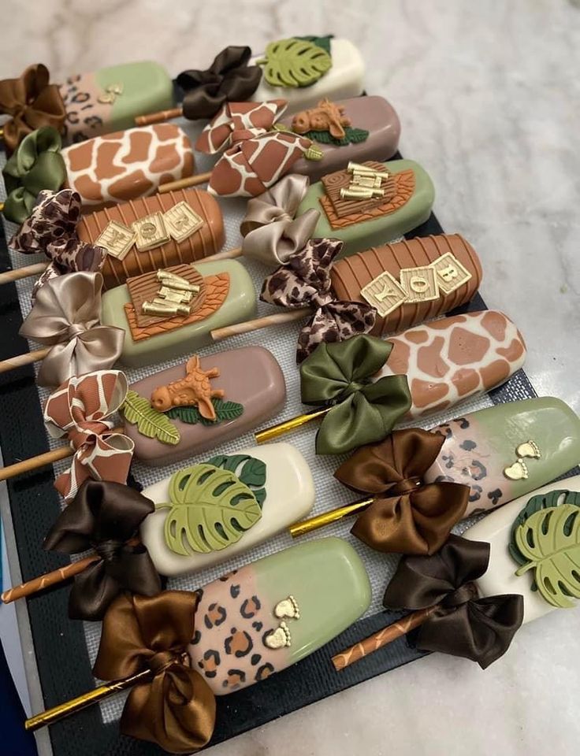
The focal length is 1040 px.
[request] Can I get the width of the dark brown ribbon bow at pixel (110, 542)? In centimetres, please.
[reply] 6.3 cm
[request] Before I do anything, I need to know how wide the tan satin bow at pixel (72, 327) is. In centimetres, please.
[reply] 5.4 cm
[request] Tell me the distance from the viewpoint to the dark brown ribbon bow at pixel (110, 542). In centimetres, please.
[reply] 50.3 cm
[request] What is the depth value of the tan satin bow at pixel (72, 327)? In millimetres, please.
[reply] 547 mm
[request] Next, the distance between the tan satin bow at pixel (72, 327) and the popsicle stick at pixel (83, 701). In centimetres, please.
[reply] 18.8 cm
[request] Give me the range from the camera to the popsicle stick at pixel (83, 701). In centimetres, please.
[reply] 48.7 cm
